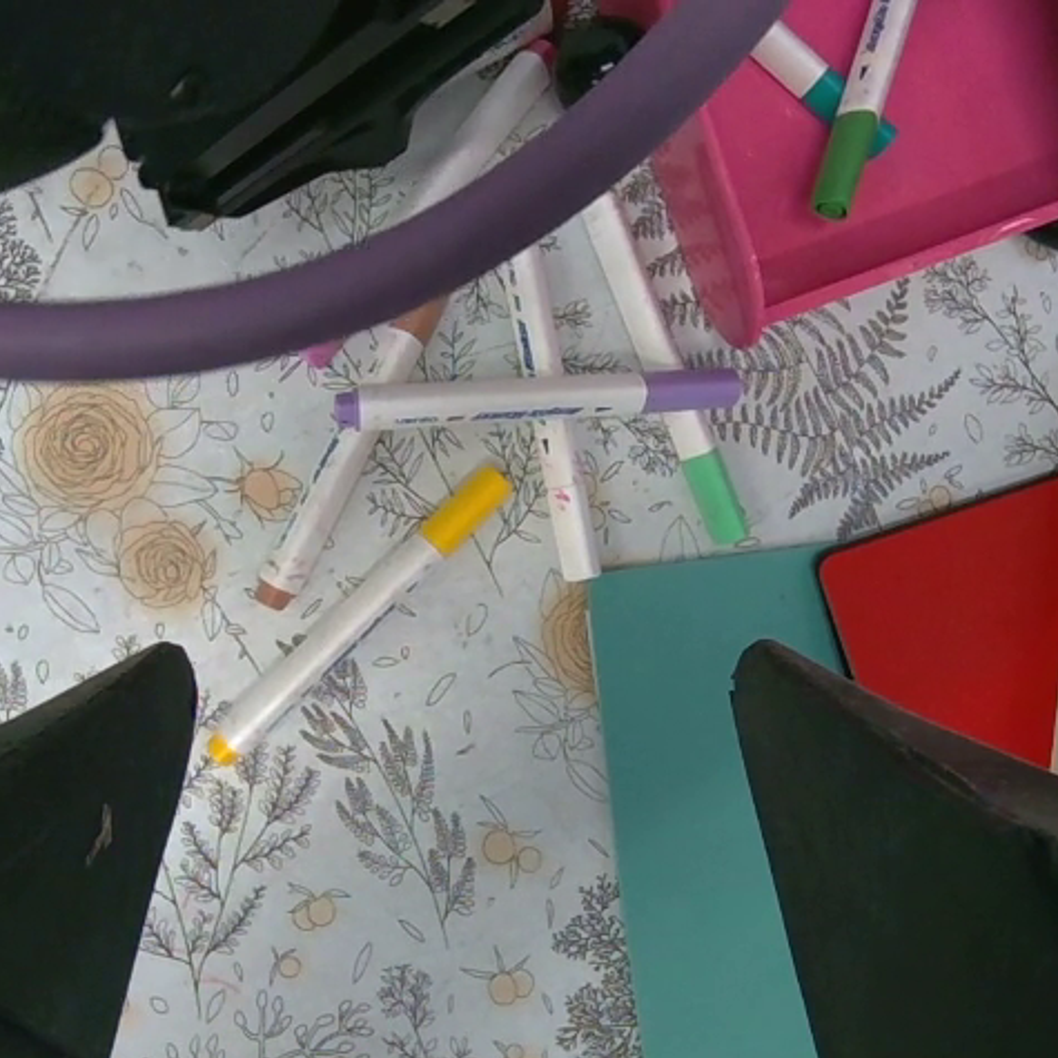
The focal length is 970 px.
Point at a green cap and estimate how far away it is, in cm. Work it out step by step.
Location: (856, 128)
Opposite edges: (828, 216), (860, 112)
Apparent size = sqrt((860 - 828)^2 + (216 - 112)^2) = 109 px
True size: about 3.2 cm
Distance from the camera = focal length * true size / apparent size = 970 * 3.2 / 109 = 28.5 cm
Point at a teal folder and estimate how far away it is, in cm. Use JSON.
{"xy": [678, 613], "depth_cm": 31.3}
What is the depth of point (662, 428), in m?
0.314
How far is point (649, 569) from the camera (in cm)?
31.2
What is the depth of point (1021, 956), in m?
0.072
